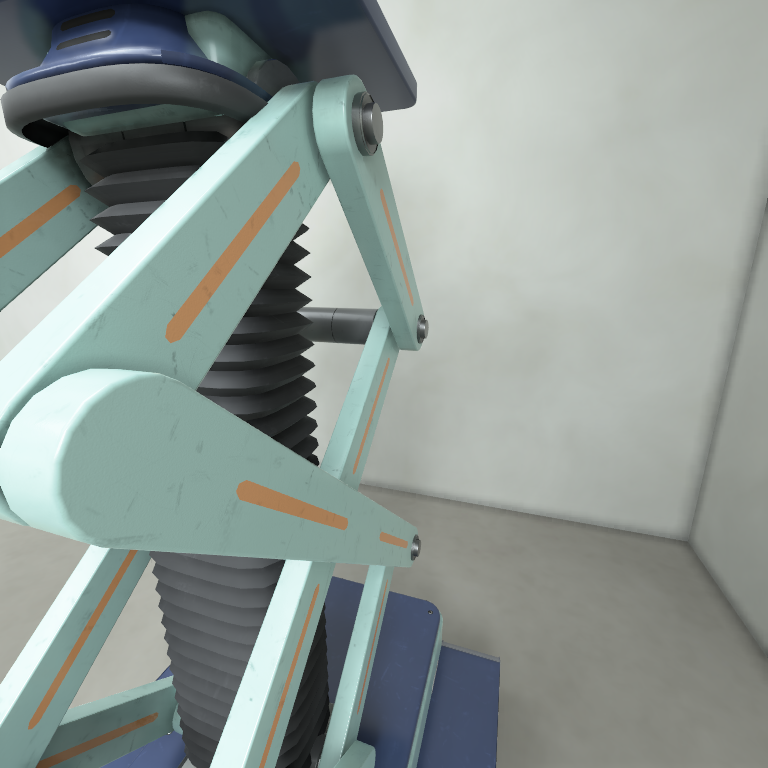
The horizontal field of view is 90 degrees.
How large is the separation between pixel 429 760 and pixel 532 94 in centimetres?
143.9

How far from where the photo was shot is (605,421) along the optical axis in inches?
46.16

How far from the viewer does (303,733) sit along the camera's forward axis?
38.4 centimetres

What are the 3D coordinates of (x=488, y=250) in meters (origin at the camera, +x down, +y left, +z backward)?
(-0.407, -0.319, -1.167)

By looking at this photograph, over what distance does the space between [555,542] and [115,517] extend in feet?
4.250

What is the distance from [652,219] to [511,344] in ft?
1.584

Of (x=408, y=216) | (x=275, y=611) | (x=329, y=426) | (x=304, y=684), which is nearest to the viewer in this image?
(x=275, y=611)

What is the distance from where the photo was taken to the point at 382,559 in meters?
0.376

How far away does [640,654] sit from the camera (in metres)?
0.810

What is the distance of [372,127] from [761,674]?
119.4 cm

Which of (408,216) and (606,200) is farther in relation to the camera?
(408,216)

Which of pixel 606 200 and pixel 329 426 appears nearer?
pixel 606 200

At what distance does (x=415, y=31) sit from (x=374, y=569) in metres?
1.392

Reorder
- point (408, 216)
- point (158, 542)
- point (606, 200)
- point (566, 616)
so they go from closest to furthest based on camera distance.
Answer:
point (158, 542)
point (566, 616)
point (606, 200)
point (408, 216)

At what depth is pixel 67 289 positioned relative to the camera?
177.3cm

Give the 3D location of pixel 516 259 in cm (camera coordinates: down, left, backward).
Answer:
(-37.4, -39.8, -114.8)

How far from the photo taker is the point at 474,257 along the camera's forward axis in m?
1.184

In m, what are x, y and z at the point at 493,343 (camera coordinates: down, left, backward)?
(-0.130, -0.351, -1.225)

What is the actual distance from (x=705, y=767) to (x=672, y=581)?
0.475 meters

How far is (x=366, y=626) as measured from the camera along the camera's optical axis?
1.490 ft

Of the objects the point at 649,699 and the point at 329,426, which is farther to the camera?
the point at 329,426

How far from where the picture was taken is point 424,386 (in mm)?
1331

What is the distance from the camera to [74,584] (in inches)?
12.36
